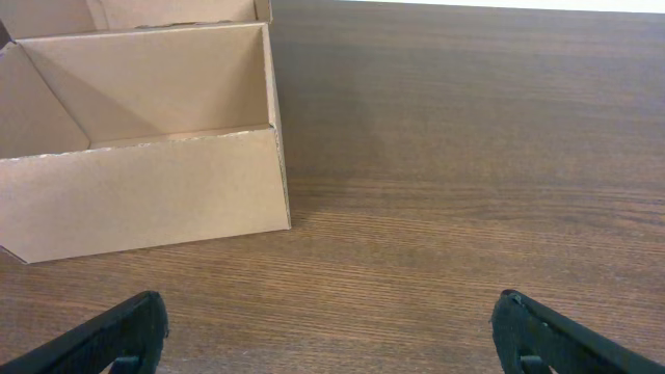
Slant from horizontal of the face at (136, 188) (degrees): 89
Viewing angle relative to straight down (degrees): 40
